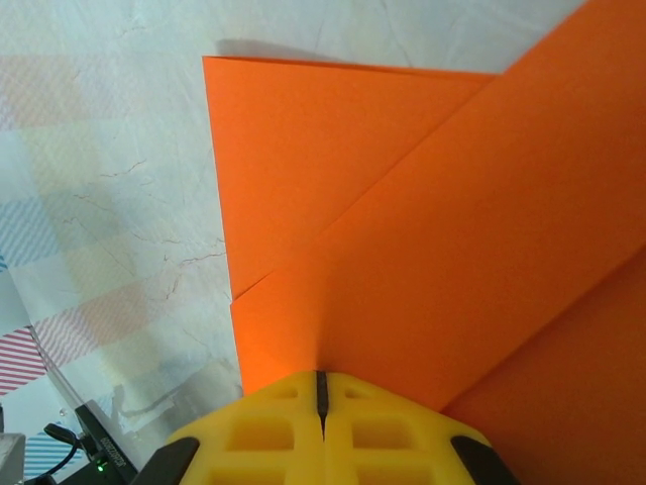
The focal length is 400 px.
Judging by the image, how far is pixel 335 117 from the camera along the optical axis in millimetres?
65

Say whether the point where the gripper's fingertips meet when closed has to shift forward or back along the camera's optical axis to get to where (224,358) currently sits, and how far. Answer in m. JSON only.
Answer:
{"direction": "forward", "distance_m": 0.037}

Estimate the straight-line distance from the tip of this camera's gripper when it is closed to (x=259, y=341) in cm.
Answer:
2.3

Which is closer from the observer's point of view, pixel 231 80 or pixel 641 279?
pixel 641 279

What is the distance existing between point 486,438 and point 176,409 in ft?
0.539

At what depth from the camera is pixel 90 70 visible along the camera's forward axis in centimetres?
12.4

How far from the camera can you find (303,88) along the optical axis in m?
0.068

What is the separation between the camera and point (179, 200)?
4.49 inches

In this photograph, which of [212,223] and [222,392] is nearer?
[212,223]

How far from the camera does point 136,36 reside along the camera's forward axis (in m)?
0.099

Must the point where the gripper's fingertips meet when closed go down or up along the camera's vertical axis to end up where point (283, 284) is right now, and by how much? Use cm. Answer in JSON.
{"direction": "up", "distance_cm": 2.6}

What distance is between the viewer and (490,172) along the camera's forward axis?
0.051 metres

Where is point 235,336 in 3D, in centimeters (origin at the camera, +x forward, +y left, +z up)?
(11.5, 2.4, -2.7)

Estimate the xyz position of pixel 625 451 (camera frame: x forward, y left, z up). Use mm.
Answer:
(52, -41, -27)

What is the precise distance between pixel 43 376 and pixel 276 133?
2.240 feet

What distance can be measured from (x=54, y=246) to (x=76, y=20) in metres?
0.176

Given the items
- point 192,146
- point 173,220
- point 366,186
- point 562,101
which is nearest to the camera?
point 562,101

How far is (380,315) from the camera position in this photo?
0.240 ft

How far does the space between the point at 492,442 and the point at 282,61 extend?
74mm

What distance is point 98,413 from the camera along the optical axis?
0.370 meters

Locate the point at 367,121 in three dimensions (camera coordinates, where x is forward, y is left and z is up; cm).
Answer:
(6.1, -0.8, 1.9)

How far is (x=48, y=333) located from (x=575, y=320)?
0.493 m

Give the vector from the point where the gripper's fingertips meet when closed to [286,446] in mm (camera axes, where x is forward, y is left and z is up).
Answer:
(-23, 7, -1)

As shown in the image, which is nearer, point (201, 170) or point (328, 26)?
point (328, 26)

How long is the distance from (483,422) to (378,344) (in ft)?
0.072

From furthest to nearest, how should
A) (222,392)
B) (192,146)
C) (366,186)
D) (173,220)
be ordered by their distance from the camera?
(222,392), (173,220), (192,146), (366,186)

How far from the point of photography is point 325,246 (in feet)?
0.251
